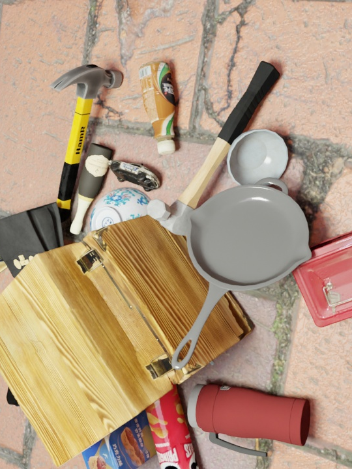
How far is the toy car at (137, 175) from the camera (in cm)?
114.3
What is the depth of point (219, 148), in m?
1.009
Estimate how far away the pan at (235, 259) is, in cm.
93.7
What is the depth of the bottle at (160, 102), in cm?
110.5
